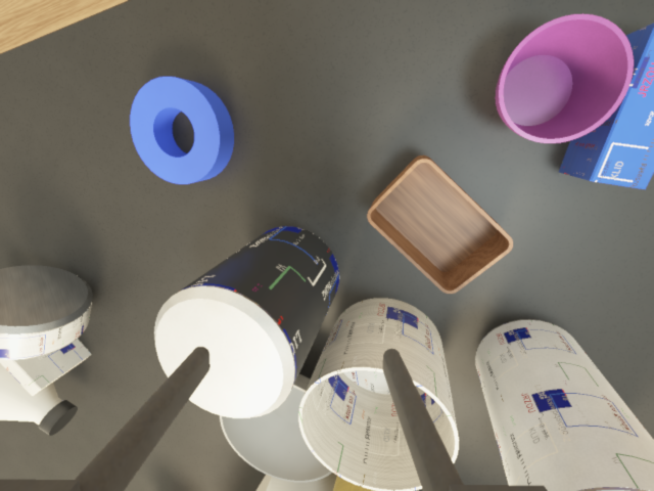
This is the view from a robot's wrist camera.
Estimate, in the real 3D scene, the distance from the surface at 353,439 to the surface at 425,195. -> 6.8 inches
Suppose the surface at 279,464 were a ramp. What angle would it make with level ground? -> 72°
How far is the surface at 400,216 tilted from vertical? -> 90°
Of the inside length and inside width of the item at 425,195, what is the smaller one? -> 1.8 inches
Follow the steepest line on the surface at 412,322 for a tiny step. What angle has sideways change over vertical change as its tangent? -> 1°
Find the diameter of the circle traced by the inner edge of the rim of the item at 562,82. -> 1.8 inches
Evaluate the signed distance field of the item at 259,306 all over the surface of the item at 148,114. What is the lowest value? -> 2.2 inches
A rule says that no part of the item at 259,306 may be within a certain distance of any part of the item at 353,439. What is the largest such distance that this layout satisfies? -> 0.5 inches
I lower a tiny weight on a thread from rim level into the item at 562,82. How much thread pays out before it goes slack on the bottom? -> 1.4 inches
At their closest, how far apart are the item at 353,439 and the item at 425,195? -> 1.2 inches
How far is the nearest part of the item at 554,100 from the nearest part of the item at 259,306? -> 4.9 inches
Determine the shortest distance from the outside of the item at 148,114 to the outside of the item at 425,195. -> 4.2 inches
